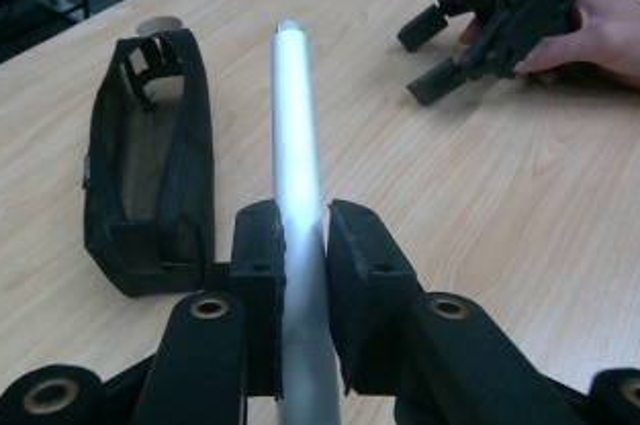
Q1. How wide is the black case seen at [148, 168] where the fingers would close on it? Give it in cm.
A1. Approx. 6.9 cm.

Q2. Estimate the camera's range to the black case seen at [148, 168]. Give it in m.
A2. Approx. 0.338 m.

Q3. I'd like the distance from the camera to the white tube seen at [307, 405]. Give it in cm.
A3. Approx. 8.6 cm.

